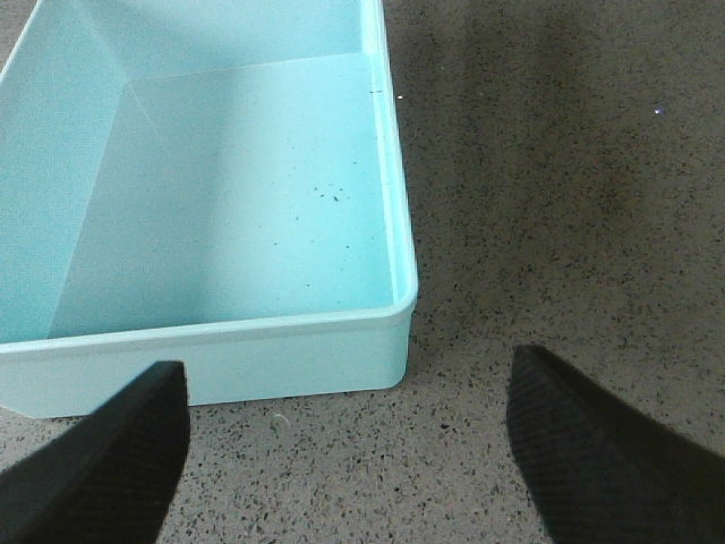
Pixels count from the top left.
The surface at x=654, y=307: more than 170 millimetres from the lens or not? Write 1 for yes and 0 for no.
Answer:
1
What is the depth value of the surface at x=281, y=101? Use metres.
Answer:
0.450 metres.
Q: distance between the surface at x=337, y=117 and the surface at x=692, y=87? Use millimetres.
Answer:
264 millimetres.
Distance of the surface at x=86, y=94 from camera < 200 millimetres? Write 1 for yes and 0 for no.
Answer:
0
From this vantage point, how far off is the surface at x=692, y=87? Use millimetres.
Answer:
413 millimetres.
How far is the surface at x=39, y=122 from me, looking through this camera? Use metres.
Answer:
0.361 metres.
